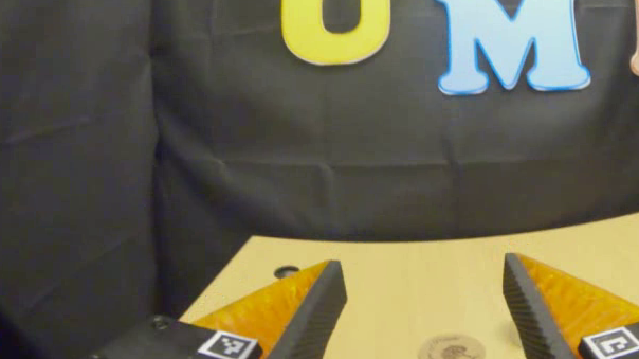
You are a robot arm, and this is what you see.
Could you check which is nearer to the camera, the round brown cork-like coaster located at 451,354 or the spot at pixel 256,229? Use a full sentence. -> Comparing the round brown cork-like coaster located at 451,354 with the spot at pixel 256,229, the nearer to the camera is the round brown cork-like coaster located at 451,354.
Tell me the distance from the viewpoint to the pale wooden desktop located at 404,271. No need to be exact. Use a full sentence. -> The pale wooden desktop located at 404,271 appears at a camera distance of 24 in.
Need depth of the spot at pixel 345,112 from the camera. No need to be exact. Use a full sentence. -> The camera is separated from the spot at pixel 345,112 by 29 in.
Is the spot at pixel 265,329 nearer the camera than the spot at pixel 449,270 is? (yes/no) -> Yes
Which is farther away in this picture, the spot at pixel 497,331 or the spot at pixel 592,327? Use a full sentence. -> Ranking the spot at pixel 497,331 and the spot at pixel 592,327 by depth, the farther comes out as the spot at pixel 497,331.
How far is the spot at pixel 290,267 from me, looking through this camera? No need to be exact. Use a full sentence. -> Along the camera's viewing axis, the spot at pixel 290,267 is 27 in out.
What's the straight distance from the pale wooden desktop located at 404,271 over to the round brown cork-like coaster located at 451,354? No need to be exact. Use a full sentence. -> The vector from the pale wooden desktop located at 404,271 to the round brown cork-like coaster located at 451,354 has a length of 9 in.
